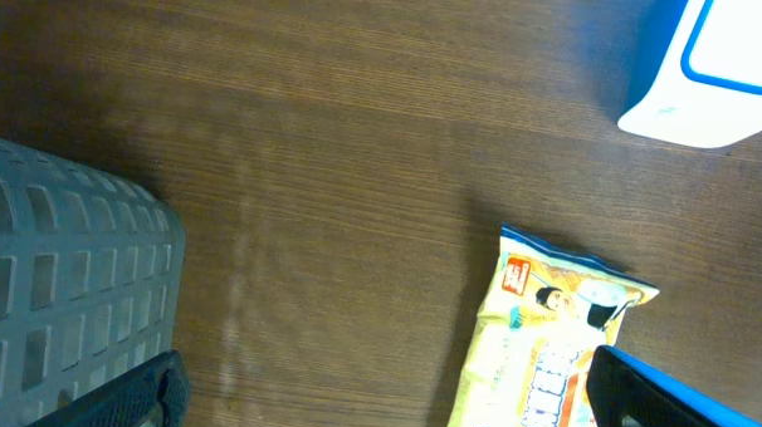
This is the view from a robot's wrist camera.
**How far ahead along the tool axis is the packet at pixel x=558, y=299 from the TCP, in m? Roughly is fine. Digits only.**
0.18

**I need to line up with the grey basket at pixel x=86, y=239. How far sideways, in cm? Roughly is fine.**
16 left

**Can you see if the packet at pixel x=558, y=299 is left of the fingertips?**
No

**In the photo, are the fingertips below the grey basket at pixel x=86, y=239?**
Yes

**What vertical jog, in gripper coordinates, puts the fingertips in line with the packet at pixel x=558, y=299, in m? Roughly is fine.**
0.11 down

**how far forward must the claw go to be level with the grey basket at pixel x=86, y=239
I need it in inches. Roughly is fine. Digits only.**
4

